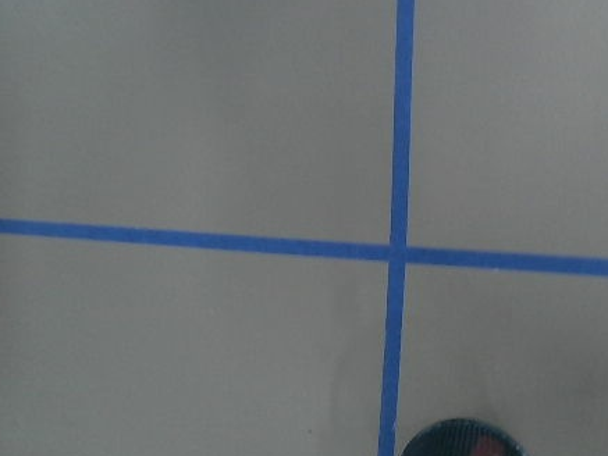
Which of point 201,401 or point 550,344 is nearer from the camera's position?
point 550,344

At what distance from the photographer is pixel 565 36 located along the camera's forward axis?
1.134 feet

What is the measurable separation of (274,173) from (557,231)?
0.171 metres

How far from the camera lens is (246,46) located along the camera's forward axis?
1.320 ft

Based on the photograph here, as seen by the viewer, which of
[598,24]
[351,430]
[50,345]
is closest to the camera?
[598,24]

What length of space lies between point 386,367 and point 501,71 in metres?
0.185

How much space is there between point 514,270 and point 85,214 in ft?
0.914

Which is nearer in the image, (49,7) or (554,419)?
(554,419)

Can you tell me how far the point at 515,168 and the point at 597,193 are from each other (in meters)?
0.046

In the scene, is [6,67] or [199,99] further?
[6,67]

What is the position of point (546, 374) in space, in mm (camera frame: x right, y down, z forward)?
(138, 84, 355)

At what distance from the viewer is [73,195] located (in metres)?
0.442

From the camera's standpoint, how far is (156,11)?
16.52 inches

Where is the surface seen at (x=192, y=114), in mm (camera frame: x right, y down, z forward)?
(-70, -72, 415)

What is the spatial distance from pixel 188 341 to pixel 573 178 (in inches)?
10.09

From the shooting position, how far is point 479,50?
36.0 centimetres

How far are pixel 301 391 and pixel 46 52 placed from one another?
11.03 inches

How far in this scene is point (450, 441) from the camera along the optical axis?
34.3cm

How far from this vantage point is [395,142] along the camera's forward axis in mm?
376

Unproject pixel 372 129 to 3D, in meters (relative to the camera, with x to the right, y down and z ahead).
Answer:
(0.041, -0.058, 0.380)

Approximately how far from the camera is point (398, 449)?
381 millimetres

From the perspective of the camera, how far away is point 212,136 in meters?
0.411

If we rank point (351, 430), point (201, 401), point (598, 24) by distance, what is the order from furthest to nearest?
point (201, 401) → point (351, 430) → point (598, 24)
